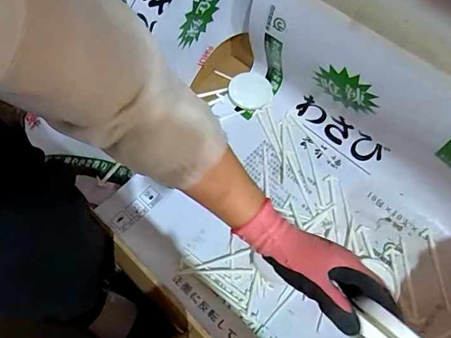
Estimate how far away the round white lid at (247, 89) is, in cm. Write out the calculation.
Edges: (227, 91), (273, 91)
Actual size ≈ 8.7 cm
Size in the image = 273 - 227 = 46 px
Focal length ≈ 400 px
Depth = focal length × actual size / size in the image = 400 × 8.7 / 46 = 75.7 cm
